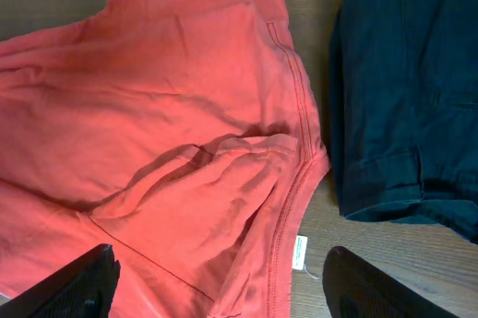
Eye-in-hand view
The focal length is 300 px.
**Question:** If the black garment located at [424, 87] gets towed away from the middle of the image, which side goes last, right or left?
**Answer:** Left

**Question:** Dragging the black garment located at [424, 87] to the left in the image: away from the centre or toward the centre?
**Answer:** Toward the centre

